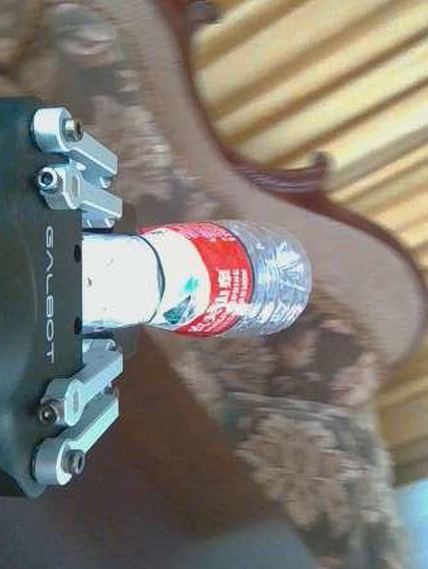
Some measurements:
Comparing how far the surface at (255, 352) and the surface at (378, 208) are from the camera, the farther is the surface at (378, 208).
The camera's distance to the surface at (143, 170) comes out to 1.34 m.
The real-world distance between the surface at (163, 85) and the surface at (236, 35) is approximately 0.66 m.
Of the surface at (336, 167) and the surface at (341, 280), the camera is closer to the surface at (341, 280).
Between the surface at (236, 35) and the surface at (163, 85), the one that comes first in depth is the surface at (163, 85).
